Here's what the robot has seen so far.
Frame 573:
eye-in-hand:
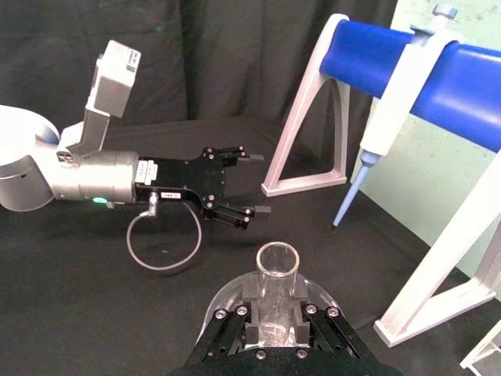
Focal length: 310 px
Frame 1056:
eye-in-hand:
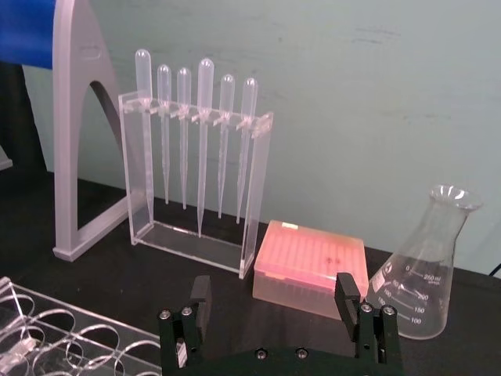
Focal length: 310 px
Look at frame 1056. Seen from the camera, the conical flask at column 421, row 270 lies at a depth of 11in.
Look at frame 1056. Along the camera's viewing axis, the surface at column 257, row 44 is 25in out.
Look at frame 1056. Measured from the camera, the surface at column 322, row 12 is 23in away.
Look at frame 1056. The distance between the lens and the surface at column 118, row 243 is 16in.
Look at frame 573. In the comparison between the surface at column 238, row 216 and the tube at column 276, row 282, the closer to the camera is the tube at column 276, row 282.
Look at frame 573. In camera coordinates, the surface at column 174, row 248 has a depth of 16in.
